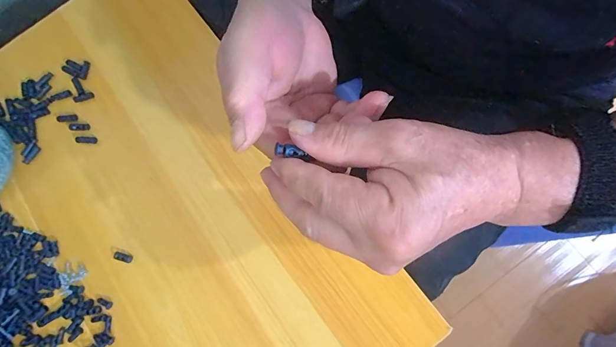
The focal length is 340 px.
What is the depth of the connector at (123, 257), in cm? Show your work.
Opposite edges: (113, 254), (132, 260)
Actual span ~ 2.2 cm
Apparent span = sqrt((132 - 113)**2 + (260 - 254)**2) = 20 px
Depth = focal length * actual span / apparent span = 340 * 2.2 / 20 = 37.4 cm
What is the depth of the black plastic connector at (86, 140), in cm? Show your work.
Opposite edges: (74, 139), (97, 140)
Actual span ~ 2.8 cm
Apparent span = sqrt((97 - 74)**2 + (140 - 139)**2) = 23 px
Depth = focal length * actual span / apparent span = 340 * 2.8 / 23 = 41.4 cm
